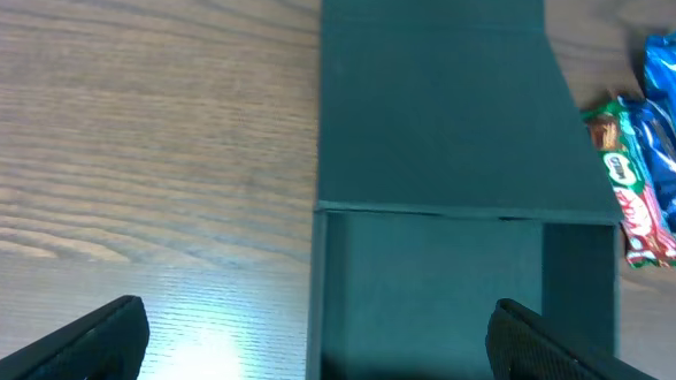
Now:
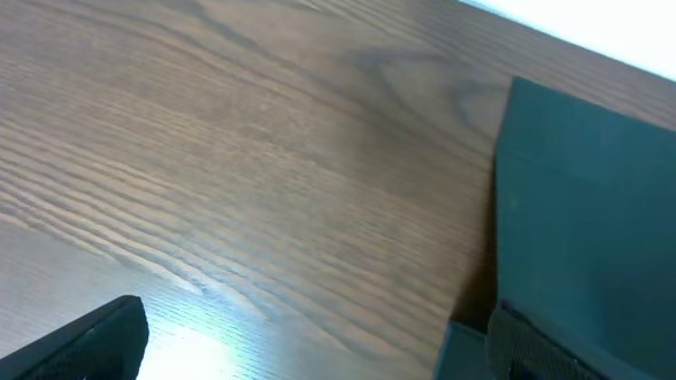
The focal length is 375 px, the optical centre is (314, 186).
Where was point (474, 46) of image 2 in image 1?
out of view
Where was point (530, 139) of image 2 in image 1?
[357, 0]
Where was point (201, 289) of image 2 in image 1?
[56, 253]
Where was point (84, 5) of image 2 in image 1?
out of view
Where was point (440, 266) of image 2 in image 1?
[292, 158]
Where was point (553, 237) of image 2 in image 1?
[385, 90]
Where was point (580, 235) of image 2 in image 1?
[417, 81]
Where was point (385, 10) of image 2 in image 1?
out of view
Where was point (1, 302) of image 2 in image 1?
out of view
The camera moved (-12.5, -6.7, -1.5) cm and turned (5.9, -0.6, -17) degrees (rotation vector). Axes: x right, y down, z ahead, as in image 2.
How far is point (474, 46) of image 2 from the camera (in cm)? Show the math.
In image 1: out of view, so can't triangulate
Depth ≈ 37.0 cm
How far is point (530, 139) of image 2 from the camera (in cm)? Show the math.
In image 1: (357, 0)
Lens distortion: small
Without the rotation = (357, 0) rotated by (-5.9, 0.6, 17) degrees = (404, 65)
Disparity in x = 404 - 530 = -126 px
Pixels from centre = 404 - 314 = 90 px
Depth = (focal length · move right - pixels from centre · move ahead) / disparity = (375 · (-12.5) - 90 · (-1.5)) / (-126) = (-4687.5 - (-135)) / (-126) = -4552.5 / (-126) = 36.1 cm
